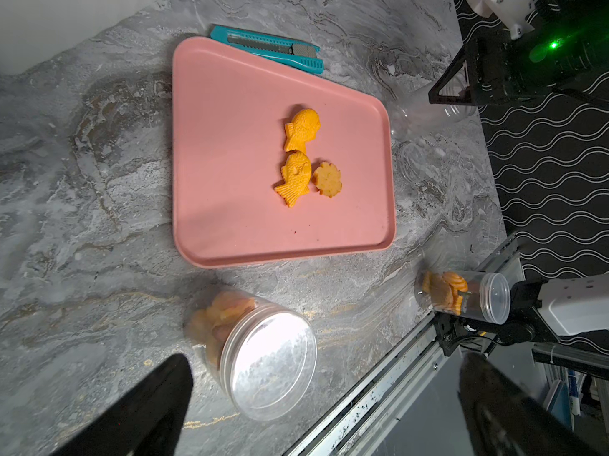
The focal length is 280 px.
Pushing the teal cutter near (x=285, y=51) to the jar near (x=254, y=342) moves it, in depth from the camera, closer
Vertical direction of the jar near (x=254, y=342) from the pink tray near (x=238, y=94) in the frame: down
Relative to the teal cutter near (x=285, y=51), the gripper is on the right.
Toward the jar near (x=254, y=342), the teal cutter near (x=285, y=51) must move in the image in this vertical direction: down.
In distance from the camera, the pink tray near (x=238, y=94) compared with the jar near (x=254, y=342) is farther.
In the image, the sideways direction toward the pink tray near (x=238, y=94) for the gripper is left.
